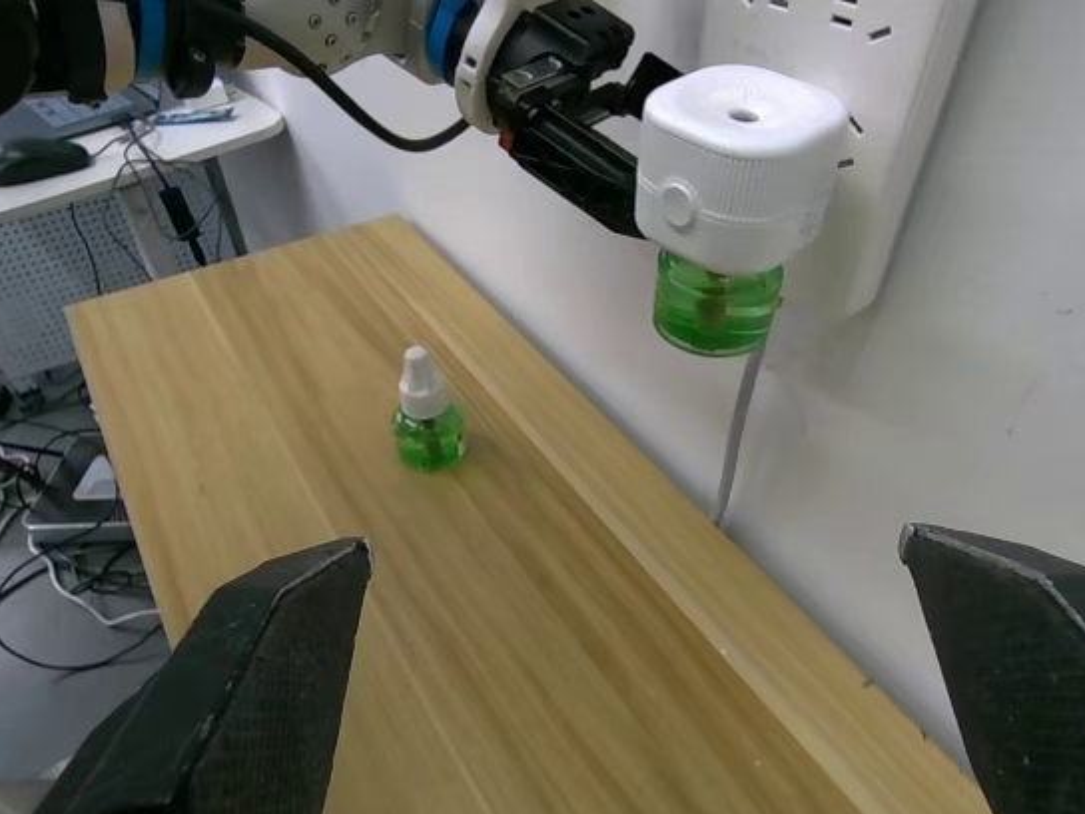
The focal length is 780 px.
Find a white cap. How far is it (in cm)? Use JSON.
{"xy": [740, 140], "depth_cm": 23.3}
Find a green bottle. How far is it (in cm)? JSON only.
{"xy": [715, 314], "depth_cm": 28.8}
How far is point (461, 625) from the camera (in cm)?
39.9
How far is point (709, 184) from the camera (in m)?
0.24
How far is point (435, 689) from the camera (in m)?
0.37
